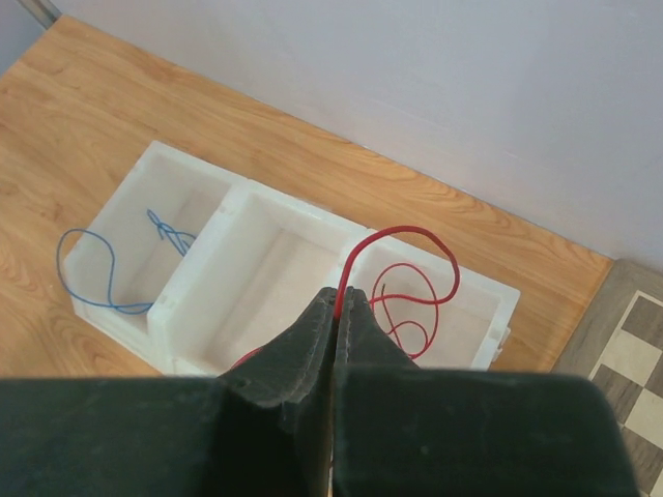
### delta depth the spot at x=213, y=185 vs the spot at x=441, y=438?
Roughly 40.3 centimetres

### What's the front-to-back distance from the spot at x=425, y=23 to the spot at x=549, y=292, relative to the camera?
Roughly 9.7 centimetres

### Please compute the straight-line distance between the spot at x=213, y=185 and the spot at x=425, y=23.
Roughly 24.9 centimetres

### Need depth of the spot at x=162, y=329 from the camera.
Roughly 36.1 centimetres

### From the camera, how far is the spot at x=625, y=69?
Roughly 21.2 centimetres

